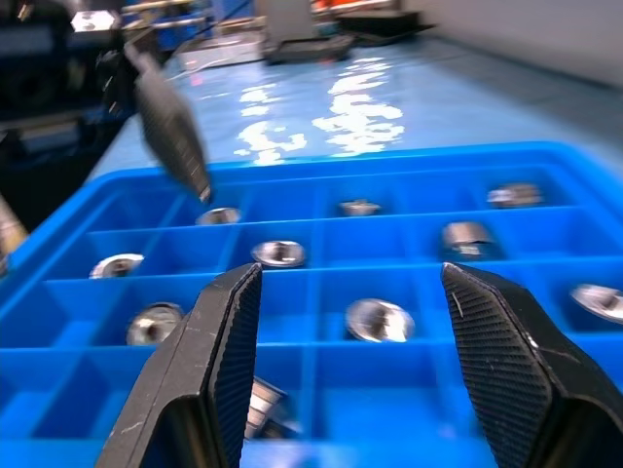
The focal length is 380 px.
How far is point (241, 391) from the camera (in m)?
0.07
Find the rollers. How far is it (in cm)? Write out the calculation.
Location: (377, 319)
Endpoints: (346, 320), (413, 320)
Size in the image = 413 − 346 = 67 px
Physical size ≈ 3.3 cm
Depth = focal length × physical size ÷ size in the image = 380 × 3.3 ÷ 67 = 18.7 cm
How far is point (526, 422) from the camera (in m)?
0.07
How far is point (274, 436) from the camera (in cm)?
15.1
